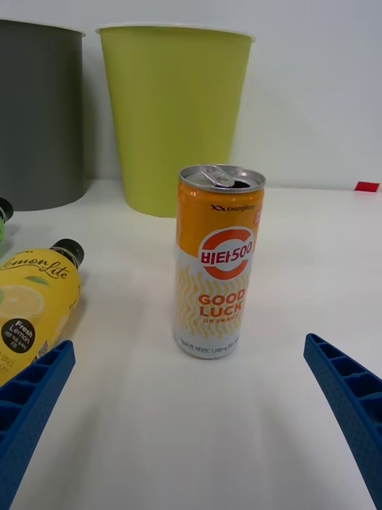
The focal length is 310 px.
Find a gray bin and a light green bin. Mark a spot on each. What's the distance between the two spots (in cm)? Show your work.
Gray bin: pixel (41, 146), depth ≈ 41.7 cm
Light green bin: pixel (169, 100), depth ≈ 36.9 cm
Offset across the image ≈ 17.9 cm
Depth offset = 41.7 − 36.9 = 4.8 cm
Total distance = √(offset across the image² + depth offset²) = √(17.9² + 4.8²) = 18.5 cm
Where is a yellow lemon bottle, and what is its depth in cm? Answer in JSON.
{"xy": [36, 298], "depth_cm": 20.2}
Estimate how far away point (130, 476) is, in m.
0.164
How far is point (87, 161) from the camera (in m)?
0.581
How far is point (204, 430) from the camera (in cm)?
18.7
